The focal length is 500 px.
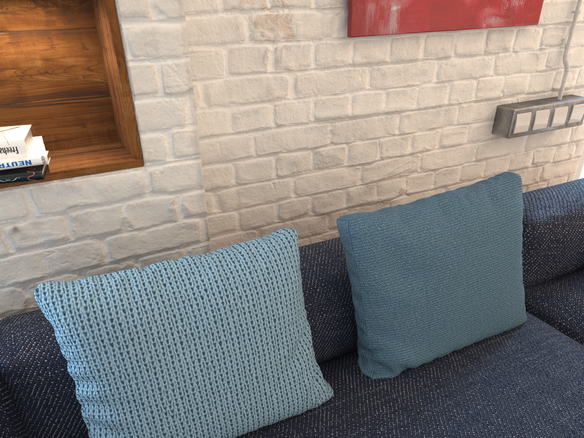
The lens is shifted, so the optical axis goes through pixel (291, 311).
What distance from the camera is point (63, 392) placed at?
102 centimetres

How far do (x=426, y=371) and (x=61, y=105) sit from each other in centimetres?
109

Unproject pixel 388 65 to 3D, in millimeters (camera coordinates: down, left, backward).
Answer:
(-750, -293, -1514)

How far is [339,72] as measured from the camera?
4.76ft

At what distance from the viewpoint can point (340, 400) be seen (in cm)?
117

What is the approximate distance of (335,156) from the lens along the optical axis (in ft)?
5.21

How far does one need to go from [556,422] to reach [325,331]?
562 mm

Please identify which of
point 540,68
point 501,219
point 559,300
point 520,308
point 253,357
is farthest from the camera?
point 540,68

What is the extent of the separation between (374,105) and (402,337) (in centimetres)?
80

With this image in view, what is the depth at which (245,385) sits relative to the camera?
1.01 m

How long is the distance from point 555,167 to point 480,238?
122 cm

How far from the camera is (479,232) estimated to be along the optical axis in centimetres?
120

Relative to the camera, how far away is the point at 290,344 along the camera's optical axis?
1.05 m

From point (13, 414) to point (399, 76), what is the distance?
55.7 inches

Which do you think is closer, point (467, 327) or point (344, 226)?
point (344, 226)

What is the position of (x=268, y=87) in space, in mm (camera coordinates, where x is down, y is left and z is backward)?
(-621, 64, -1378)

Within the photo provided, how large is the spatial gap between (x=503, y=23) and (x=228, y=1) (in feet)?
3.04

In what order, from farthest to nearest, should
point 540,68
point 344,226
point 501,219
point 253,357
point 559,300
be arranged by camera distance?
point 540,68 → point 559,300 → point 501,219 → point 344,226 → point 253,357

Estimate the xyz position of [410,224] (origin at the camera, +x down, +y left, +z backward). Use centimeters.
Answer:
(-20, -27, -114)

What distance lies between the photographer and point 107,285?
910 millimetres

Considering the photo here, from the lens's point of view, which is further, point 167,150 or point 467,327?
point 467,327

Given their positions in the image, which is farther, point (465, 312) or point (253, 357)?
point (465, 312)

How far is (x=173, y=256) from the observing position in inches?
51.3
